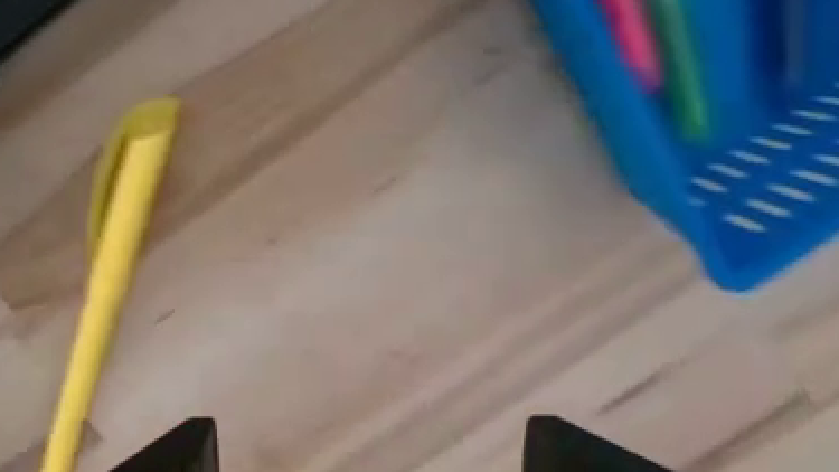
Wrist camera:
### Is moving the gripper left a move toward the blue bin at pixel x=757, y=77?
No

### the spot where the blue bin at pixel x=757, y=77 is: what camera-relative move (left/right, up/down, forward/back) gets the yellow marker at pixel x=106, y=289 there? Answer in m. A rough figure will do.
Right 0.20 metres, up 0.06 metres, back 0.00 metres

